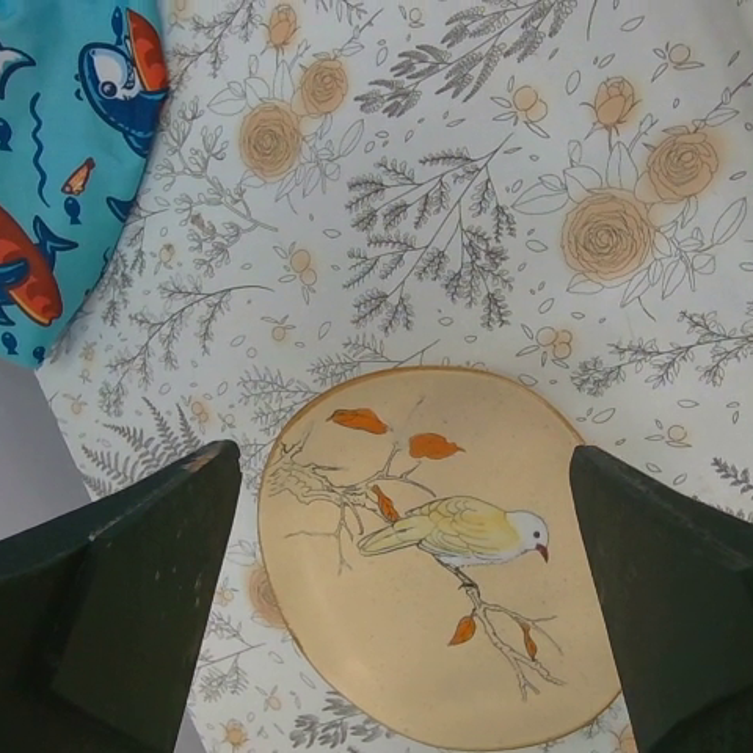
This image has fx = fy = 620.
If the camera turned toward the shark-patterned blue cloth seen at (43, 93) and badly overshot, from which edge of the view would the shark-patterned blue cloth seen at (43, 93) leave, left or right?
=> Right.
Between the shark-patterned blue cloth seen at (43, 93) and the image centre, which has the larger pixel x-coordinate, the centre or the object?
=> The centre.
